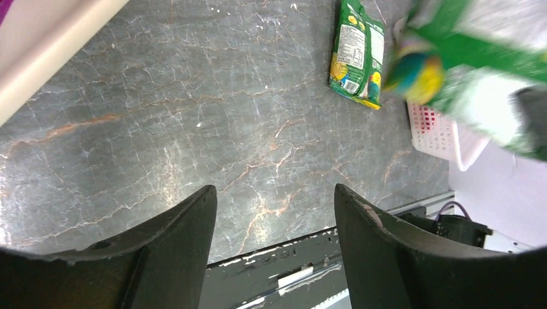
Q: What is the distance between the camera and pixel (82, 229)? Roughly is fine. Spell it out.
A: twenty-four centimetres
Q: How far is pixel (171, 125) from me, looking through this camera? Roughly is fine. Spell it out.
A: twenty-nine centimetres
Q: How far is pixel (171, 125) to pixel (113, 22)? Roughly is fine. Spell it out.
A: ten centimetres
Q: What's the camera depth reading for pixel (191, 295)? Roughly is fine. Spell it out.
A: ten centimetres
